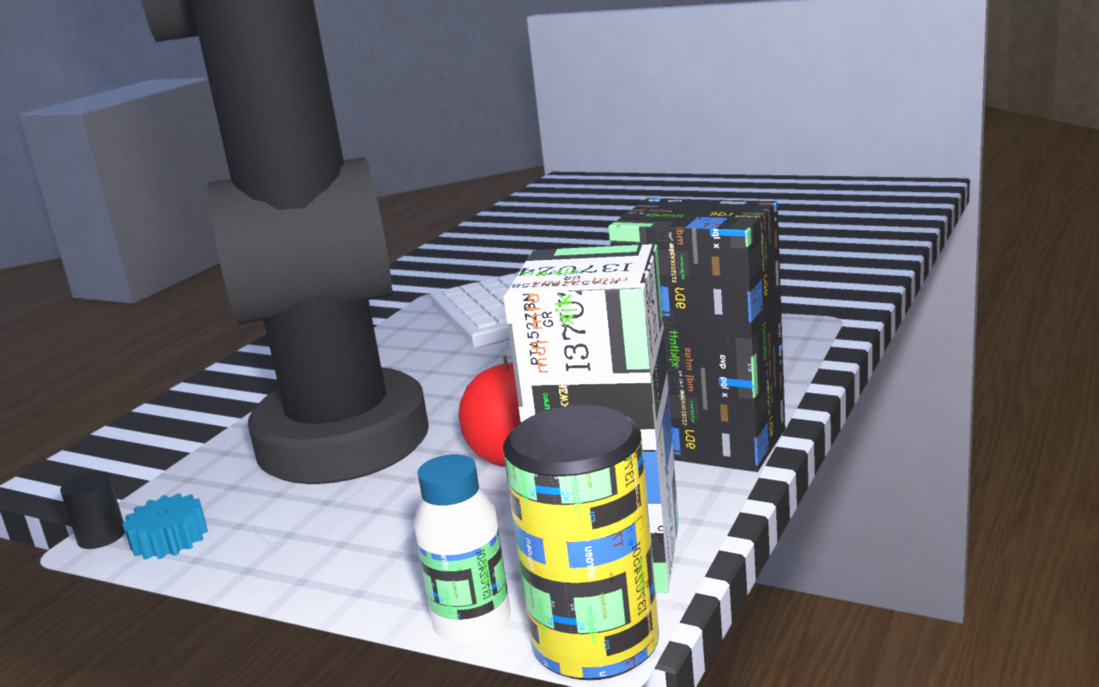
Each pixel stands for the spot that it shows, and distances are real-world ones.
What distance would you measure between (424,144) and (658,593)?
3.585 m

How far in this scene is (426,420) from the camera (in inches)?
31.69

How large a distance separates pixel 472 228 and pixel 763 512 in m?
0.712

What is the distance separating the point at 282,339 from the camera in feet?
2.454

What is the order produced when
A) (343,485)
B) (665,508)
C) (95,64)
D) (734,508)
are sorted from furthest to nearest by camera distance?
(95,64), (343,485), (734,508), (665,508)

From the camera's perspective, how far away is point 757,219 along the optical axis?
2.176 ft

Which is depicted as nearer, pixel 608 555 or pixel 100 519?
pixel 608 555

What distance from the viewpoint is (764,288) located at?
685 millimetres

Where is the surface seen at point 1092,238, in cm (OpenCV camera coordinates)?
(138.2, -26.8, 280.9)

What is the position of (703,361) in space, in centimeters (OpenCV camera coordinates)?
(9.7, 1.1, 69.3)

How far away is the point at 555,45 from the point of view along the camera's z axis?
56.70 inches

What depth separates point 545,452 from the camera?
0.506 meters

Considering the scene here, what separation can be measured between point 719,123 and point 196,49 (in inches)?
109.69

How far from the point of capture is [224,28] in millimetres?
670

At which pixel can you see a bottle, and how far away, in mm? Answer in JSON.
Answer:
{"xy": [460, 552], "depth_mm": 558}

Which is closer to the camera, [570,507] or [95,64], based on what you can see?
[570,507]

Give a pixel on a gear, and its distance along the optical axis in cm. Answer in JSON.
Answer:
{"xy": [165, 525], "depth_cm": 69.1}

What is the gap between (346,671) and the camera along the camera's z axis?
154.4 cm

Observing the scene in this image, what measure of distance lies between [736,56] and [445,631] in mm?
945
